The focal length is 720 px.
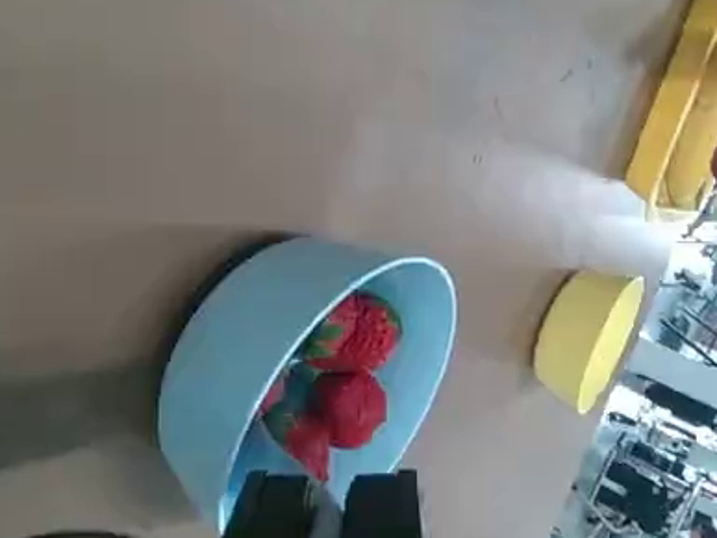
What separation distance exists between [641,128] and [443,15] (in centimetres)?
34.7

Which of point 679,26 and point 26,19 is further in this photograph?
point 679,26

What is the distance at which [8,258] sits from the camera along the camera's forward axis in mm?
171

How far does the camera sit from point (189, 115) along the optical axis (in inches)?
7.83

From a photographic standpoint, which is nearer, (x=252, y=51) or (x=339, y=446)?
(x=252, y=51)

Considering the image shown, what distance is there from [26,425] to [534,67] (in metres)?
0.288

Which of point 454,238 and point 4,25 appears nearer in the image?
point 4,25

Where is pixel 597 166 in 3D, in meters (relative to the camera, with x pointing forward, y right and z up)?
(0.511, 0.172, 0.074)

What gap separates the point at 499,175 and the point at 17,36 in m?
0.272

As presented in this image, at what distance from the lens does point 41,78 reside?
0.529ft

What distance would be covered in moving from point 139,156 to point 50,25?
4.1 centimetres

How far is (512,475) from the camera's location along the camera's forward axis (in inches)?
26.31

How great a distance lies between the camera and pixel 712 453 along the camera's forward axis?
7.577 feet

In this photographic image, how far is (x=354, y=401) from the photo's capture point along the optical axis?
0.261 meters

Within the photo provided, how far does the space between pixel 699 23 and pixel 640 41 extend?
0.088 m

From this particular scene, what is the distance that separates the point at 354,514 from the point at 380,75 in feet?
0.577

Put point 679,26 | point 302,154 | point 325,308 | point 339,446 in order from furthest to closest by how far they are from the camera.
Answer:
point 679,26 > point 339,446 > point 302,154 > point 325,308

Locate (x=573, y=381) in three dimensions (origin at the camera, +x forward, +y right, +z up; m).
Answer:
(0.528, 0.160, -0.084)

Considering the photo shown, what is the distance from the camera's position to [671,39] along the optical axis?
1.784ft

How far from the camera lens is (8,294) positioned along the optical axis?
0.574 feet

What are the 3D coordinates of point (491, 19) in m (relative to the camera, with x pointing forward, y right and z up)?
(0.311, 0.058, 0.108)

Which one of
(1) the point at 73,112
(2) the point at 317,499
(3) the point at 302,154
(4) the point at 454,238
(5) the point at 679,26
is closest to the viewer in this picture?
(2) the point at 317,499

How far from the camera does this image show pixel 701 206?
0.667m
